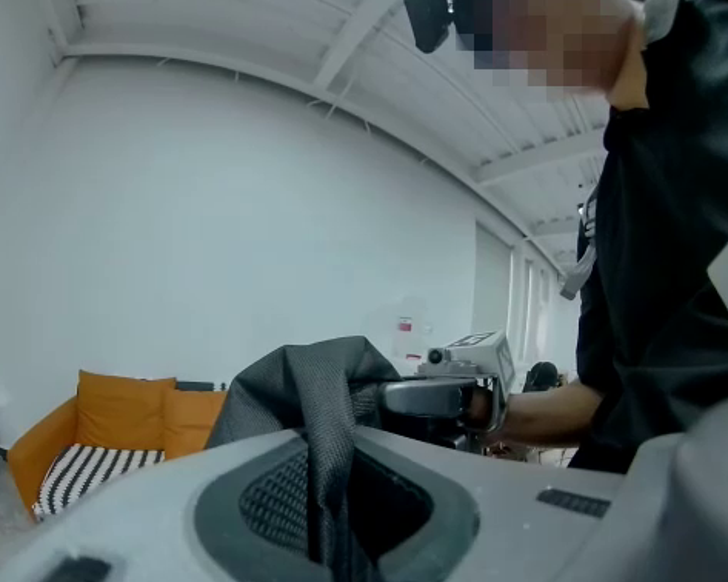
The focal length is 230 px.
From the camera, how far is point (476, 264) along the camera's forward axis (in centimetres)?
278.5

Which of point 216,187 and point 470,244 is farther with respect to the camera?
point 470,244

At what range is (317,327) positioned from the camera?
146.4cm

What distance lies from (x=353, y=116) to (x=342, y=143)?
34.3 centimetres

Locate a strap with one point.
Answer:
(336, 459)

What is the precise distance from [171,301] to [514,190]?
11.620 ft

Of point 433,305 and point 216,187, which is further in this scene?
point 433,305

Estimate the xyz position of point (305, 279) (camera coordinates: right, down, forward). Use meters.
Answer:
(-0.366, -0.076, 1.432)

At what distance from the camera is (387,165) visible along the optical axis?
188.4cm

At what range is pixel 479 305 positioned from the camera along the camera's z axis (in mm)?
2820

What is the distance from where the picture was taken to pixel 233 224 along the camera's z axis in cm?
119.5

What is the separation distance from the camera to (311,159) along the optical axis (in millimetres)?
1497

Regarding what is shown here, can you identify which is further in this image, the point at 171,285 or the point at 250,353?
the point at 250,353

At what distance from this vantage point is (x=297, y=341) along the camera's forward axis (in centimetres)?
138.1

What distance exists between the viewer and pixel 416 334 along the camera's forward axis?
162.6 cm

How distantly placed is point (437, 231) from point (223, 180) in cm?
182.3

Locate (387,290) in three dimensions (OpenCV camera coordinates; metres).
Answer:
(0.178, -0.007, 1.800)

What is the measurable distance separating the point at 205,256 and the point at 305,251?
0.604m
